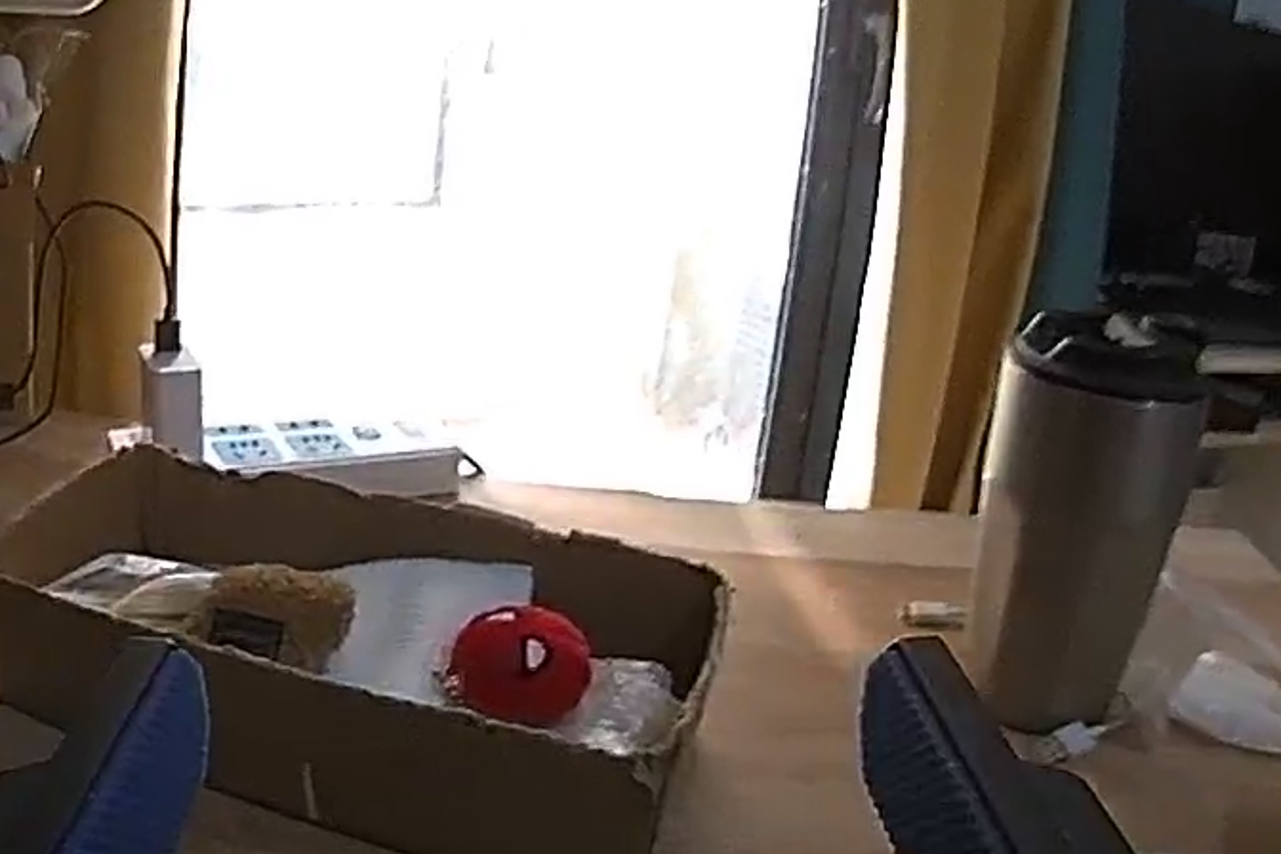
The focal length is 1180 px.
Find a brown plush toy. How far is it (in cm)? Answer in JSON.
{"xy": [275, 610], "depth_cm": 38.8}
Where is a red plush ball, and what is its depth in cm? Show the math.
Location: (527, 662)
Edge pixels: (457, 633), (582, 695)
Span in pixels = √((582 - 457)² + (695 - 633)²) = 140 px
Actual span ≈ 4.7 cm
Distance = focal length × actual span / span in pixels = 1180 × 4.7 / 140 = 39.6 cm
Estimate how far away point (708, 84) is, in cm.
143.7
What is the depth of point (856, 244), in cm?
141.0
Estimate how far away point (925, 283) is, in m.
1.080
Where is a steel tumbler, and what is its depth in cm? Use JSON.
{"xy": [1095, 525], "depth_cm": 40.4}
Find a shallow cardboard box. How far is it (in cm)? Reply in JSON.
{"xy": [361, 772], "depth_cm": 34.7}
